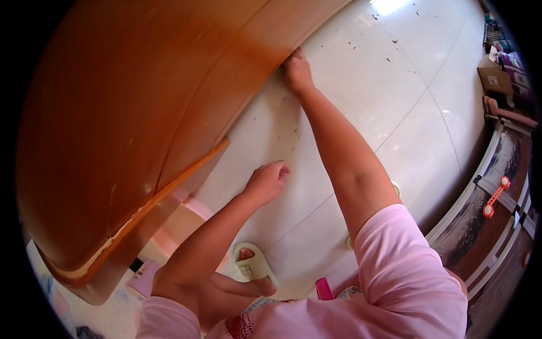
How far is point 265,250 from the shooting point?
577 mm

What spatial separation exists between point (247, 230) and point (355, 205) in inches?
16.94

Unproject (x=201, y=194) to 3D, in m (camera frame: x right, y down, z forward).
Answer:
(-0.243, 0.078, 0.496)

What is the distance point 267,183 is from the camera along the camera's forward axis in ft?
1.081

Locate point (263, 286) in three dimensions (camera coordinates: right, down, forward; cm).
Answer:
(-5.5, 41.2, 51.2)

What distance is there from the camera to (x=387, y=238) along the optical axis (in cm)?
14.5

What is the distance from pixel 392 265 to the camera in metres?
0.125

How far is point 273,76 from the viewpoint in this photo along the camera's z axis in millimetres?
372

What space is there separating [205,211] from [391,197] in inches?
17.81

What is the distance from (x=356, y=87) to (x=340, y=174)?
0.272 metres

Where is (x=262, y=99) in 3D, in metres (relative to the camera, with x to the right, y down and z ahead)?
(-0.040, -0.171, 0.396)

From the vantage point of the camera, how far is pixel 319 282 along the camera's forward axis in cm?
63.9

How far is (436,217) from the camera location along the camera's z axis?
1.498 feet

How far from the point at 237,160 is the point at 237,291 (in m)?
0.349

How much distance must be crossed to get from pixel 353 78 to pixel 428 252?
1.331ft

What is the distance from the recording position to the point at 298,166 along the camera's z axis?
454 mm

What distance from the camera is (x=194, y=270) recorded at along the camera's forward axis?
214 millimetres
